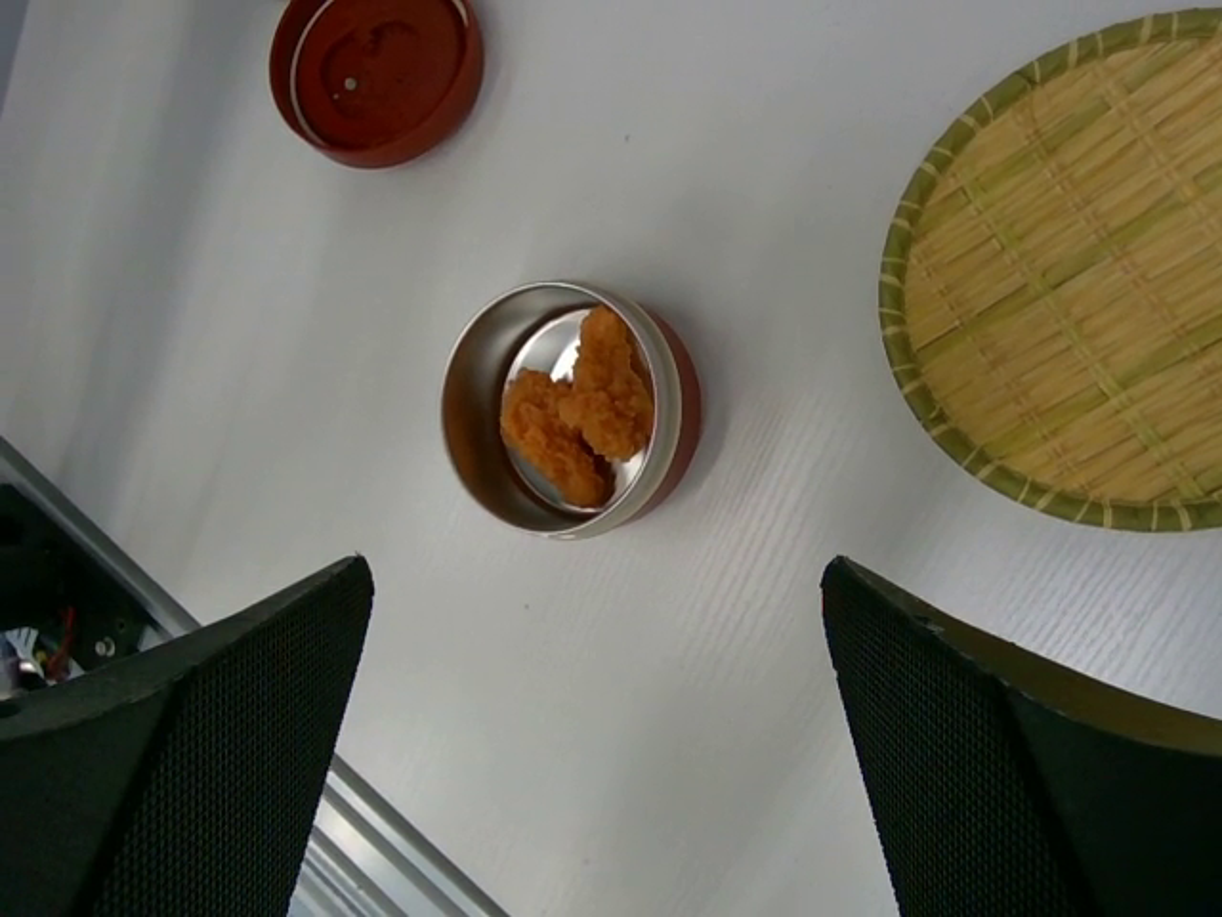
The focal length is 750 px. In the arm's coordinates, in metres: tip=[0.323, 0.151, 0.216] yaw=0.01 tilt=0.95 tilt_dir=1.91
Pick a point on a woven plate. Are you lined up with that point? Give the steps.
Woven plate: at (1051, 287)
Where the gripper would land if it went straight down: (785, 514)
Gap right in the picture ≈ 0.102 m
Gap up in the picture ≈ 0.089 m
Picture right, in the arm's axes = (cos(yaw), sin(yaw)) = (cos(0.01), sin(0.01)) = (1.000, 0.010)
Picture up, in the arm's axes = (-sin(yaw), cos(yaw)) = (-0.010, 1.000)
Move = gap right × picture right + gap up × picture up = 0.102 × (1.000, 0.010) + 0.089 × (-0.010, 1.000) = (0.101, 0.090) m
Goal = tip + move = (0.323, 0.151) + (0.101, 0.090) = (0.424, 0.241) m
Distance to move = √(0.101² + 0.090²) = 0.135 m
Lined up (within 0.02 m)? 0.135 ≥ 0.02, so no
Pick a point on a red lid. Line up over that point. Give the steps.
Red lid: at (375, 77)
Where the gripper would land if it went straight down: (785, 514)
Gap right in the picture ≈ -0.216 m
Gap up in the picture ≈ 0.230 m
Picture right, in the arm's axes = (cos(yaw), sin(yaw)) = (cos(0.01), sin(0.01)) = (1.000, 0.010)
Picture up, in the arm's axes = (-sin(yaw), cos(yaw)) = (-0.010, 1.000)
Move = gap right × picture right + gap up × picture up = -0.216 × (1.000, 0.010) + 0.230 × (-0.010, 1.000) = (-0.218, 0.228) m
Goal = tip + move = (0.323, 0.151) + (-0.218, 0.228) = (0.105, 0.379) m
Distance to move = √((-0.218)² + 0.228²) = 0.315 m
Lined up before moving (within 0.02 m)? 0.315 ≥ 0.02, so no
